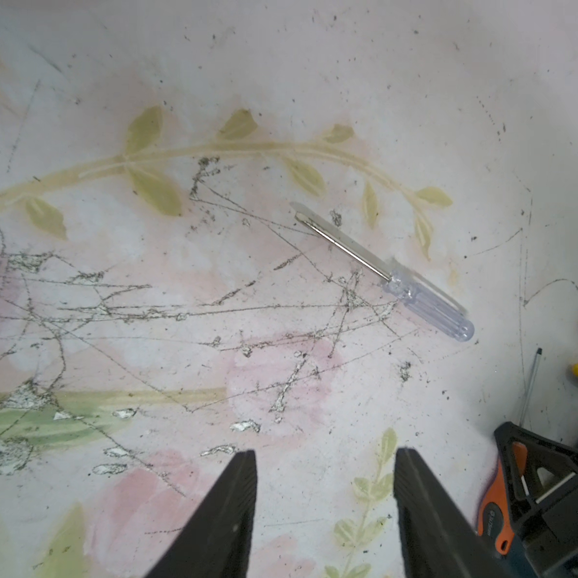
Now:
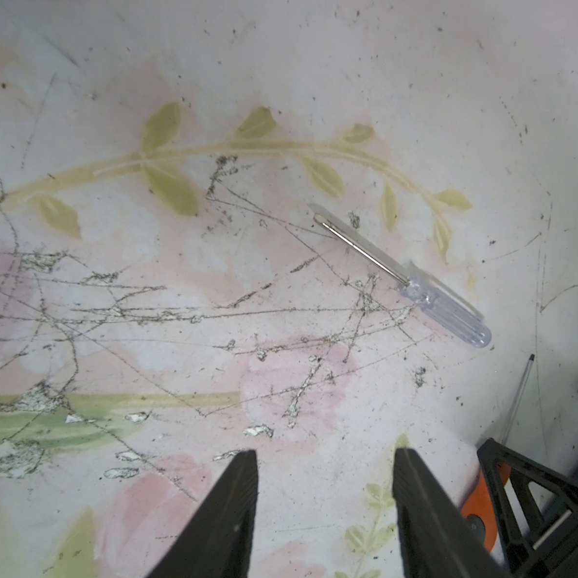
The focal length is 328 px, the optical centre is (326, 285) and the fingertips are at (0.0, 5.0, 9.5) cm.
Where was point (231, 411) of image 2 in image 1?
[218, 406]
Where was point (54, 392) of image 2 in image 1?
[42, 390]
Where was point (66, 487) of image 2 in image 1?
[55, 484]
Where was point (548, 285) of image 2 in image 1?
[531, 279]
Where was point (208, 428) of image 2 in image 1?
[195, 423]
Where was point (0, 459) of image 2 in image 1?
out of view
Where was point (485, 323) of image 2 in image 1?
[468, 317]
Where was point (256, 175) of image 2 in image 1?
[238, 175]
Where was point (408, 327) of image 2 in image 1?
[392, 322]
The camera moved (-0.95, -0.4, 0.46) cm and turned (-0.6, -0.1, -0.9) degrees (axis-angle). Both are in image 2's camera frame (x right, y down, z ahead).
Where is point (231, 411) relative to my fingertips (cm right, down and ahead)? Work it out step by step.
Same point in image 1: (218, 406)
Lens distortion: small
With the camera's turn undone = (218, 406) rotated by (0.6, 0.1, 0.9) degrees = (217, 400)
Disparity in x = 217 - 231 = -14 px
Pixels from centre = 217 - 326 = -109 px
Depth = (focal length · move right - pixels from centre · move ahead) / disparity = (328 · (-0.95) - (-109) · 0.46) / (-14) = (-311.6 - (-50.14)) / (-14) = -261.46 / (-14) = 18.7 cm
Right of the camera ≈ -5.4 cm
Down from the camera ≈ 6.7 cm
Offset = (right, down, depth) - fingertips = (-5.4, 6.7, 18.7) - (0.0, 5.0, 9.5) = (-5.4, 1.7, 9.2) cm
Between the fingers? no
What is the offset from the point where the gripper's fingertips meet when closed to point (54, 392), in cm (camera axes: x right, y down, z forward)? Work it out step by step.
Same point in image 1: (42, 390)
Lens distortion: small
With the camera's turn undone = (42, 390) rotated by (0.6, 0.1, 0.9) degrees = (42, 382)
Disparity in x = 42 - 54 = -12 px
Pixels from centre = 42 - 326 = -284 px
Depth = (focal length · move right - pixels from centre · move ahead) / disparity = (328 · (-0.95) - (-284) · 0.46) / (-12) = (-311.6 - (-130.64)) / (-12) = -180.96 / (-12) = 15.1 cm
Right of the camera ≈ -12.6 cm
Down from the camera ≈ 4.6 cm
Offset = (right, down, depth) - fingertips = (-12.6, 4.6, 15.1) - (0.0, 5.0, 9.5) = (-12.6, -0.4, 5.6) cm
Between the fingers? no
